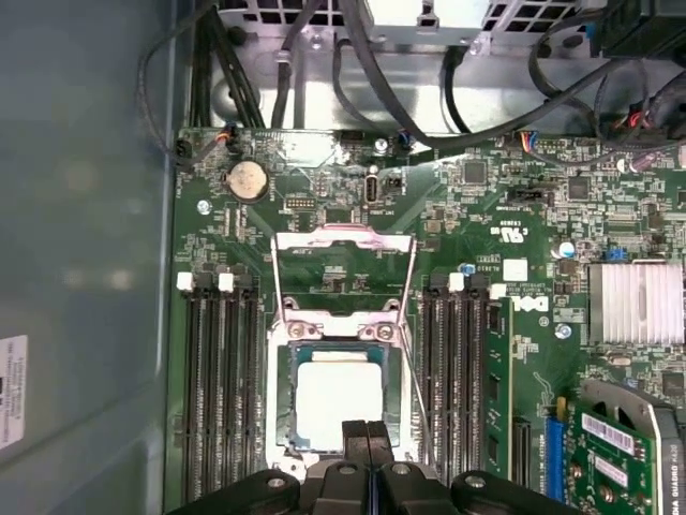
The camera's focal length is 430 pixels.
[request] Relative to the camera, is the surface at (610, 276) nearer than the surface at (20, 221)? (yes/no)
[reply] No
[request] Can you measure the surface at (491, 42) to the surface at (26, 367) in m?
[reply] 0.273 m
[request] How do the surface at (26, 367) and the surface at (614, 90) compare, which is closer to the camera?
[reply] The surface at (26, 367)
[request] What depth would a depth sensor at the camera report for the surface at (213, 454) in m?
[reply] 0.219 m
[request] Please tell me the depth of the surface at (491, 42) as seen from the camera. Report lengths in m.
[reply] 0.249 m
[request] How far is the surface at (409, 302) from me, looking through this camera in m?
[reply] 0.228 m
